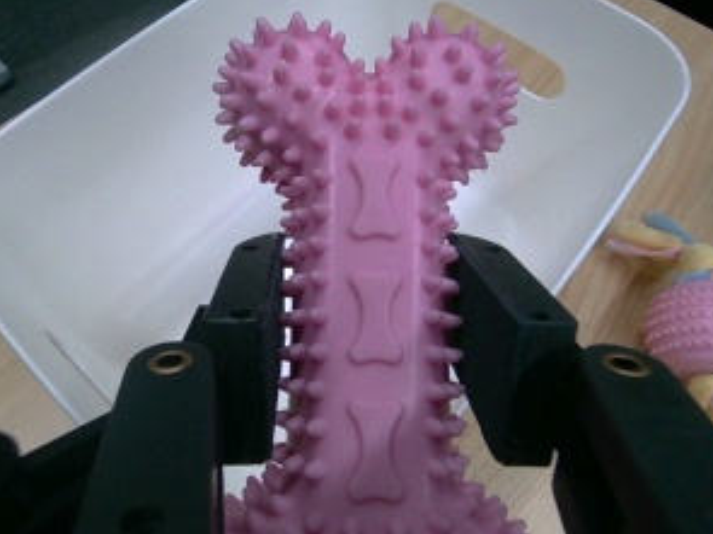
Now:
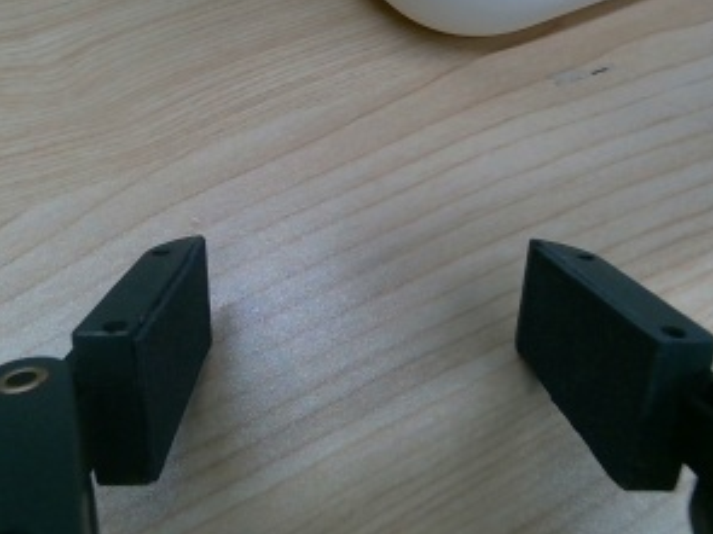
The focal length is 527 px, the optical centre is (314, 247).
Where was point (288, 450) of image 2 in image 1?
out of view
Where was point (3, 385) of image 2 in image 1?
on the gripper
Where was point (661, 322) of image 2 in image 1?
on the gripper
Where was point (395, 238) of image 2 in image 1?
out of view
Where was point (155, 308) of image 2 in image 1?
on the gripper
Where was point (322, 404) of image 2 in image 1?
out of view
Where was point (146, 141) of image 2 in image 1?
out of view
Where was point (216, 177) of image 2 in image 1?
out of view
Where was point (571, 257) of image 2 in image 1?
on the gripper
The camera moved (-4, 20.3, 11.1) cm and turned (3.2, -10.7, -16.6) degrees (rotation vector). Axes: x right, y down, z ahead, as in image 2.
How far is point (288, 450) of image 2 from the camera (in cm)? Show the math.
Match in image 1: out of view, so can't triangulate
Depth ≈ 9.8 cm
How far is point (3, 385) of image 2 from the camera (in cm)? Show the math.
Match in image 1: it moves with the camera, so can't triangulate
Depth ≈ 6.1 cm
